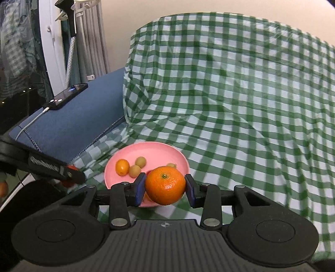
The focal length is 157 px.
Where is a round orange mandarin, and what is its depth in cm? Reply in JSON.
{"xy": [165, 185], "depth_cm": 11.6}
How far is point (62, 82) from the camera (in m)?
0.90
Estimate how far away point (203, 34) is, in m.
0.54
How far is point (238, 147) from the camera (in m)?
0.43
